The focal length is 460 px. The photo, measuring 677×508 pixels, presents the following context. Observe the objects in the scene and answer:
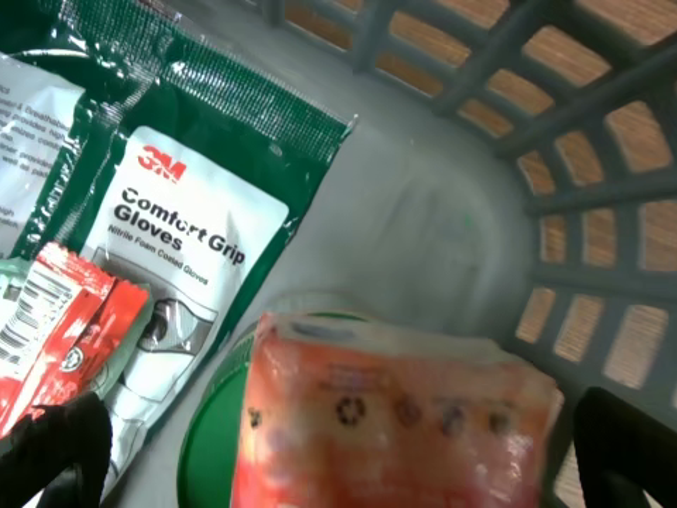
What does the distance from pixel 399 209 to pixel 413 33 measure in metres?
0.069

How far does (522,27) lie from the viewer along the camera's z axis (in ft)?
0.370

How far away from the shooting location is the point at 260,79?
0.172 meters

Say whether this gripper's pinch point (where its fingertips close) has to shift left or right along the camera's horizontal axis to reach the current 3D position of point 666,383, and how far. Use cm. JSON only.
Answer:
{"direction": "right", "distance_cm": 7.8}

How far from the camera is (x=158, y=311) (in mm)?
167

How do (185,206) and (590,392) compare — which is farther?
(185,206)

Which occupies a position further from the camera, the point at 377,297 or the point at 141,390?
the point at 377,297

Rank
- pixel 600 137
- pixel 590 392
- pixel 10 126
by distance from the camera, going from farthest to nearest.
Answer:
1. pixel 10 126
2. pixel 600 137
3. pixel 590 392

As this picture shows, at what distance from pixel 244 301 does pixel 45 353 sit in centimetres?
6.5

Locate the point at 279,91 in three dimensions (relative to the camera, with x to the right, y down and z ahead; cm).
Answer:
(-2.2, -6.1, 17.3)

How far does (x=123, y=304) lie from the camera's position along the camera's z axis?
14.7 cm

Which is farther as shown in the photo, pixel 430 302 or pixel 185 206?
pixel 430 302

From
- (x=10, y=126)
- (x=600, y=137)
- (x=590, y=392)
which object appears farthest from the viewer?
(x=10, y=126)

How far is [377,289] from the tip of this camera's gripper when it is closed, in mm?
93

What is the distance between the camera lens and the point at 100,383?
0.498 ft

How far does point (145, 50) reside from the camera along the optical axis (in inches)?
6.46

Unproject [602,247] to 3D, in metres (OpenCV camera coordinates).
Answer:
(0.084, -0.002, 0.142)

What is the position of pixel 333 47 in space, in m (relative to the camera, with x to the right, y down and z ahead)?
(-0.002, -0.073, 0.162)

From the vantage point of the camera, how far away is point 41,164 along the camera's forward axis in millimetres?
159

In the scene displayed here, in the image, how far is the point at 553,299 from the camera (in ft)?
0.526

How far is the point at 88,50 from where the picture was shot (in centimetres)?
16.1

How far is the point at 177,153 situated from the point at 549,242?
0.140 meters

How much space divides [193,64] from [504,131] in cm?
11.4

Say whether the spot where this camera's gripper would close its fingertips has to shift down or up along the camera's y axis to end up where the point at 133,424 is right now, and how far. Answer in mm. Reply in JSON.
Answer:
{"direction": "down", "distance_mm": 26}

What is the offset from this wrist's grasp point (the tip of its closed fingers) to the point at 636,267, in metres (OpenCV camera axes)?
(0.084, -0.030, 0.033)

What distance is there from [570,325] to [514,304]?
3.2cm

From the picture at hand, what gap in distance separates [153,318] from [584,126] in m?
0.155
